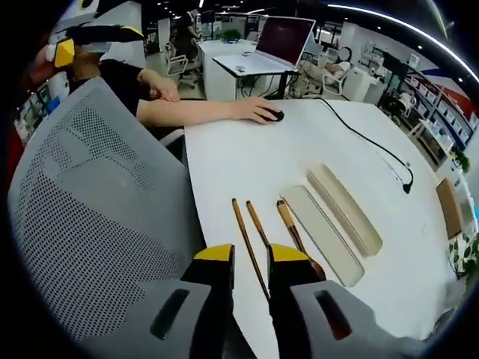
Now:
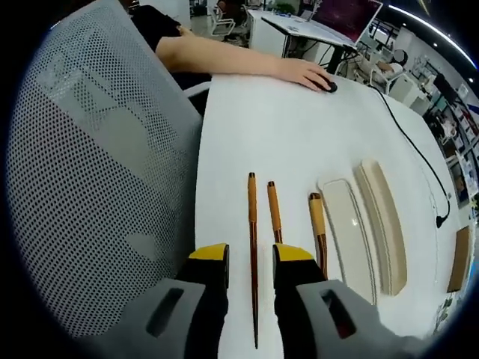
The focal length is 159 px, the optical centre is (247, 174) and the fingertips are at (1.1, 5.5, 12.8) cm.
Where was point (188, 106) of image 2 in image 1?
[169, 156]
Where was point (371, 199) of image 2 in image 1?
[325, 193]
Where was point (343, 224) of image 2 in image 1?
[307, 215]
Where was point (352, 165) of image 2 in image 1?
[305, 173]
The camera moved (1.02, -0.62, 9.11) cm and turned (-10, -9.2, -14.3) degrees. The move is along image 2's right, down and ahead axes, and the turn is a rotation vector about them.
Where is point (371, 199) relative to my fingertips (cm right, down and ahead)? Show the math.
In image 1: (325, 193)
Lens distortion: too large to triangulate
Depth: about 18.5 cm
Right of the camera: about 18.9 cm
Down from the camera: about 3.7 cm
Offset = (right, down, depth) - fingertips = (18.9, 3.7, 18.5) - (1.1, 5.5, 12.8) = (17.8, -1.8, 5.7) cm
Between the fingers? no
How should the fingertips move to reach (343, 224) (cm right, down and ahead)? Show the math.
In image 1: (307, 215)
Lens distortion: too large to triangulate
Depth: about 17.7 cm
Right of the camera: about 12.9 cm
Down from the camera: about 6.7 cm
Offset = (right, down, depth) - fingertips = (12.9, 6.7, 17.7) - (1.1, 5.5, 12.8) = (11.8, 1.2, 4.9) cm
Between the fingers? no
